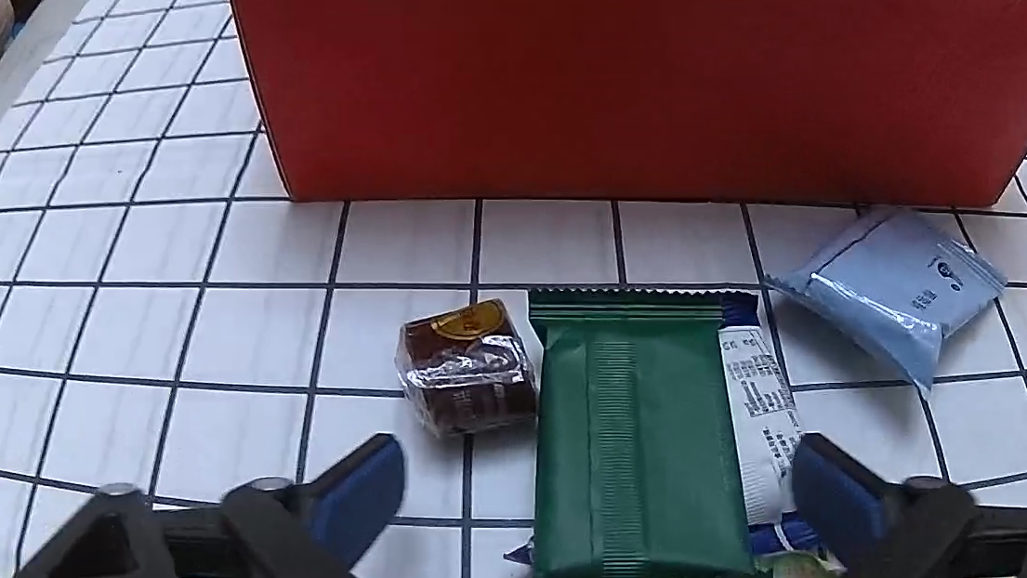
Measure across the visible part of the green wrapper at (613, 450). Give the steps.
Real size ≈ 4.7 cm
Opposite edges: (536, 450), (735, 450)
Size in pixels = 735 - 536 = 199 px
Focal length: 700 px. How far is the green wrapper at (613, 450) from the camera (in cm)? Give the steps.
Distance from the camera = focal length · real size / size in pixels = 700 · 4.7 / 199 = 16.5 cm
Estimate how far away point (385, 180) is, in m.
0.227
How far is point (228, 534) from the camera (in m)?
0.084
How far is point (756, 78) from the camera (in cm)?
19.8
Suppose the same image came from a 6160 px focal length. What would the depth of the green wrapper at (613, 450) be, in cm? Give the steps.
Distance from the camera = focal length · real size / size in pixels = 6160 · 4.7 / 199 = 145.5 cm
